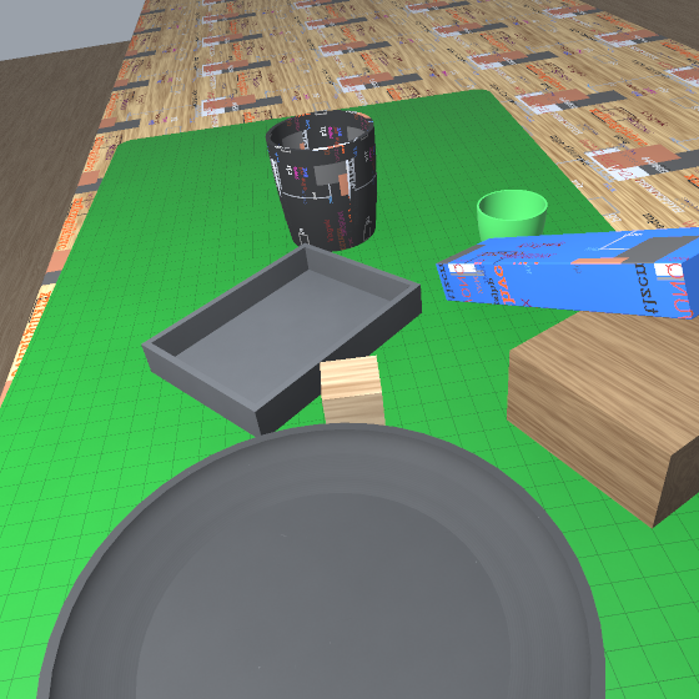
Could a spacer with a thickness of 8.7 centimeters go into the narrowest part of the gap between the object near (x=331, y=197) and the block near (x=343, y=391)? Yes
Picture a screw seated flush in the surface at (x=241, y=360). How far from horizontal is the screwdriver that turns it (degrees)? 90
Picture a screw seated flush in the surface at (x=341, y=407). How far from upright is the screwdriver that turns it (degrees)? 90
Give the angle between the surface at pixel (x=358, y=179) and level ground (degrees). 87
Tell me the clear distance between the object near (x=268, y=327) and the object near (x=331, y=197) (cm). 2.1
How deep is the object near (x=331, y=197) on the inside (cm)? 7.1
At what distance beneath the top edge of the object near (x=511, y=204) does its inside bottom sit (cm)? 2.8
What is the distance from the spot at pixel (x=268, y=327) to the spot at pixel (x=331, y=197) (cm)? 10.6
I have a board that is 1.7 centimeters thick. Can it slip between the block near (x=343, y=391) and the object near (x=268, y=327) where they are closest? No
